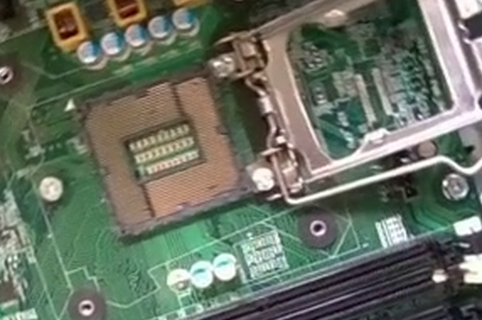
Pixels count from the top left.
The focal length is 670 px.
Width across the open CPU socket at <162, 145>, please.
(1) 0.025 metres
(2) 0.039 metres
2
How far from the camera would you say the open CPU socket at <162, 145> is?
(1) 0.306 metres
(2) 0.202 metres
2
